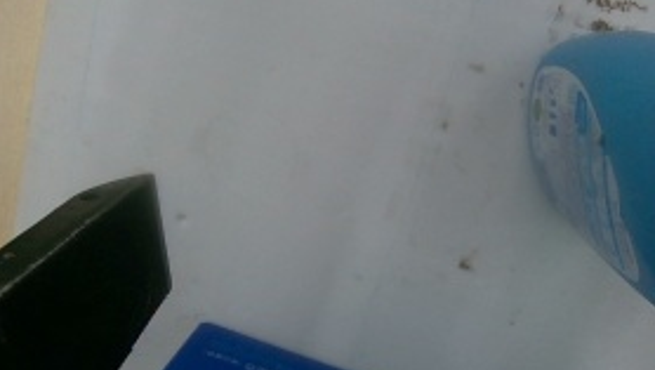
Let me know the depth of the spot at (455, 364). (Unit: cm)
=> 28.5 cm
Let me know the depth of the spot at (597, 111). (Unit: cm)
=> 14.2 cm
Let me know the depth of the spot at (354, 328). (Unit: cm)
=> 28.9 cm
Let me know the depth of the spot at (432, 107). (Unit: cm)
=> 25.1 cm
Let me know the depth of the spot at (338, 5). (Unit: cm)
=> 24.6 cm
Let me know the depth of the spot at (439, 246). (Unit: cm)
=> 26.9 cm
